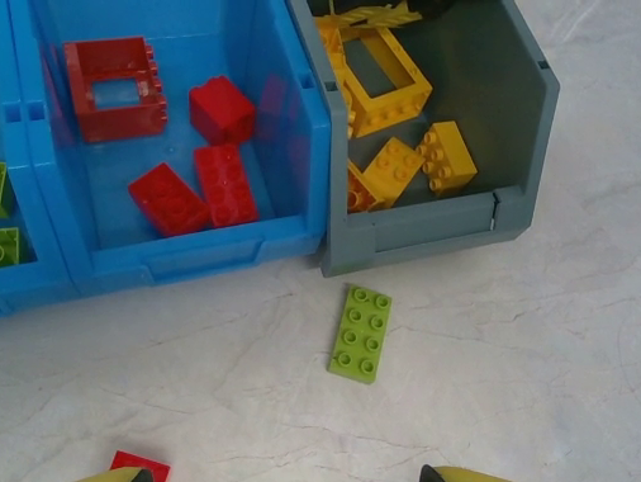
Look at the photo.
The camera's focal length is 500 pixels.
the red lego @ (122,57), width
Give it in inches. 2.4 in
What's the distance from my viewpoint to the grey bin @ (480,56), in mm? Approximately 347 mm.
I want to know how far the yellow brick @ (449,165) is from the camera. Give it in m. Depth: 0.373 m.
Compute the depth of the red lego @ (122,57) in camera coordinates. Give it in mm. That's 372 mm.
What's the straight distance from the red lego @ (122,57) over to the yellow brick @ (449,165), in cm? It comes to 25.9 cm.
